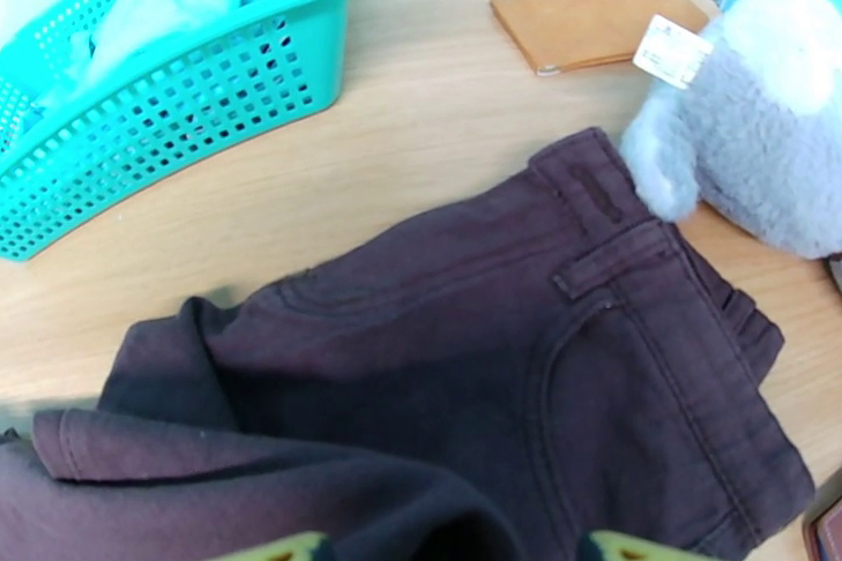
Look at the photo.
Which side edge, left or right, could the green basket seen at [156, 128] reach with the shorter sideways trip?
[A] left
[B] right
[A]
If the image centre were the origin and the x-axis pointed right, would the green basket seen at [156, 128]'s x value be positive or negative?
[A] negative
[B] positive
[A]
